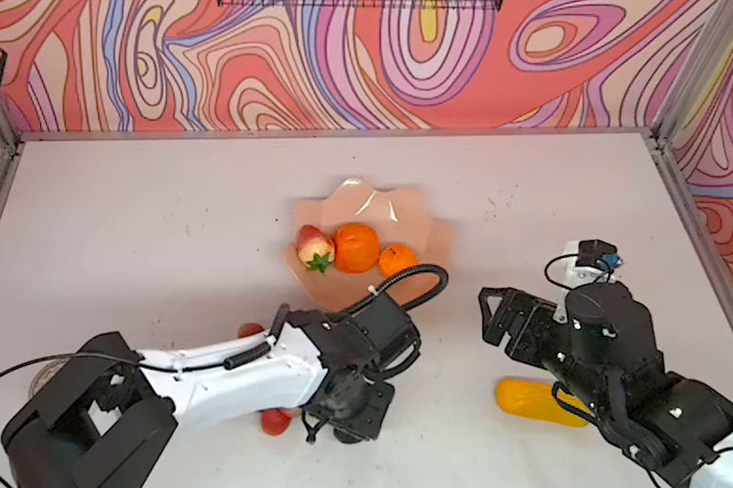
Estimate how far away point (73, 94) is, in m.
1.206
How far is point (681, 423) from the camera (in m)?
0.557
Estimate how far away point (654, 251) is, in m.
1.090
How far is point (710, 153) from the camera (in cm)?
116.2
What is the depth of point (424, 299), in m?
0.792
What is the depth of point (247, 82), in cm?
120.1
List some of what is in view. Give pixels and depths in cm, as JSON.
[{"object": "red yellow fake strawberry", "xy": [313, 248], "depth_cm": 98.7}]
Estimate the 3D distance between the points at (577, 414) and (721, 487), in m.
0.146
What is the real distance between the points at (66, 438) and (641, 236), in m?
0.933
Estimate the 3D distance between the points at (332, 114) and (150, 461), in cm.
86.6
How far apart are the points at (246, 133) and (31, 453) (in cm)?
85.6
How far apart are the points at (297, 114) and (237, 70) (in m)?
0.141
